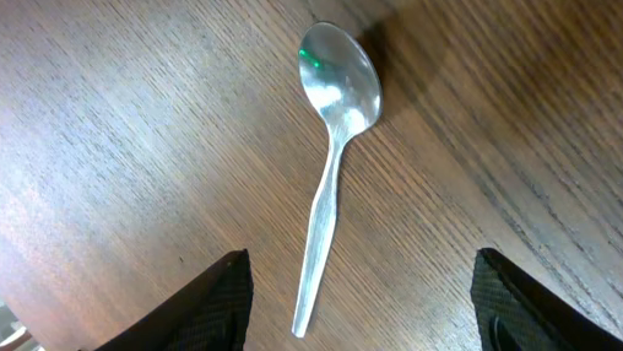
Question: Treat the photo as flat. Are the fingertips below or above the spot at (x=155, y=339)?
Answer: The fingertips appear above the spot at (x=155, y=339) in the photo.

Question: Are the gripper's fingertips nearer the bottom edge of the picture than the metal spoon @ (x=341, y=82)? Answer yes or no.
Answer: Yes.

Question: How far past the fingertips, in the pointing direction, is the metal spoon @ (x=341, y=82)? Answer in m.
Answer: Approx. 0.031 m.

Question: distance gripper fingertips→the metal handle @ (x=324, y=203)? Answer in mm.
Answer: The metal handle @ (x=324, y=203) is 51 mm away.

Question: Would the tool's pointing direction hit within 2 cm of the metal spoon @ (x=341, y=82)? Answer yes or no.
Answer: no

